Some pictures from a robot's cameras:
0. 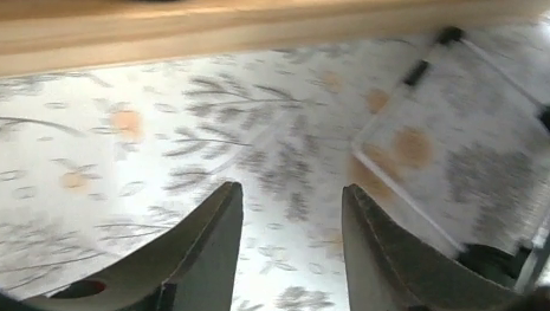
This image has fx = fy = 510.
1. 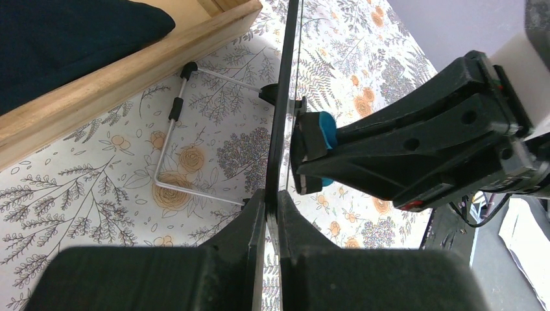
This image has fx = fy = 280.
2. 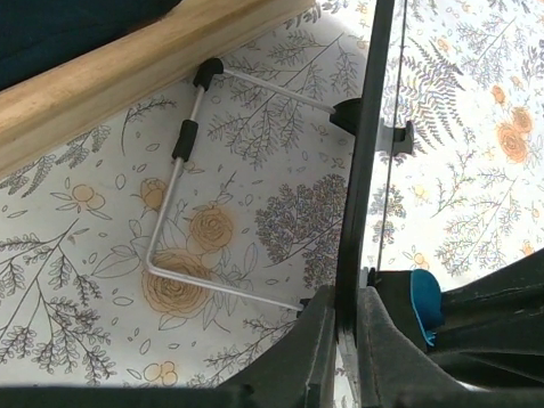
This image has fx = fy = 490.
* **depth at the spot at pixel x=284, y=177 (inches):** 14
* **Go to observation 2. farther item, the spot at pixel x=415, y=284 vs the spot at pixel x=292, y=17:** spot at pixel x=292, y=17
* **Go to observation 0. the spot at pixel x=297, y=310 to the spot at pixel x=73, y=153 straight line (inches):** 6
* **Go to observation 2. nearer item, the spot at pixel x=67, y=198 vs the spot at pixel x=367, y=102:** spot at pixel x=367, y=102
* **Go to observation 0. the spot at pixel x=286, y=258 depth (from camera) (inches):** 11
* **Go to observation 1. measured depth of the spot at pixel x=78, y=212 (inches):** 9
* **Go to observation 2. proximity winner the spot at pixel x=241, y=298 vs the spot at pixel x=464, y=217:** spot at pixel x=241, y=298
